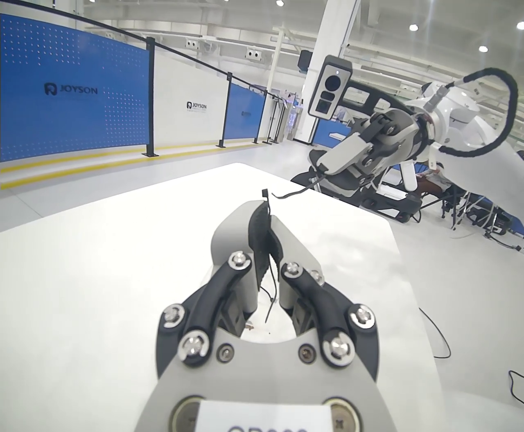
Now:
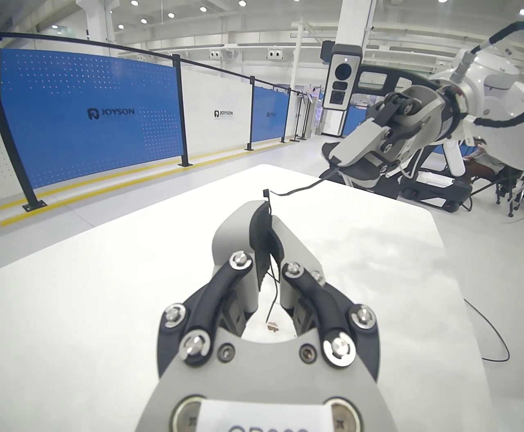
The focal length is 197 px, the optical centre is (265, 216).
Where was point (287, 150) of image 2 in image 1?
[259, 151]
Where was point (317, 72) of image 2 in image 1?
[293, 79]
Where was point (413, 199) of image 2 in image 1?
[372, 208]
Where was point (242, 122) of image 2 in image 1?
[215, 117]
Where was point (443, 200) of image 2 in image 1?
[397, 211]
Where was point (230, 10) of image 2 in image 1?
[212, 3]
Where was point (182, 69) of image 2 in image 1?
[156, 53]
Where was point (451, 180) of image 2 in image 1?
[404, 194]
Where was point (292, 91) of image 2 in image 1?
[268, 93]
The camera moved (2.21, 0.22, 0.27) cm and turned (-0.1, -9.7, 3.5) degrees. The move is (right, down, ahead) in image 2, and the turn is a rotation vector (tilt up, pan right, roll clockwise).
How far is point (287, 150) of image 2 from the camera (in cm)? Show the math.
In image 1: (259, 151)
Lens distortion: small
Corrected for the turn = (259, 151) rotated by (0.1, 9.7, -3.5) degrees = (288, 150)
Disparity in x = 288 - 287 = 1 px, too small to triangulate
Estimated depth ≈ 387.7 cm
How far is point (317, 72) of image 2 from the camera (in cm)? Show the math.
In image 1: (293, 79)
Lens distortion: too large to triangulate
Estimated depth ≈ 442.2 cm
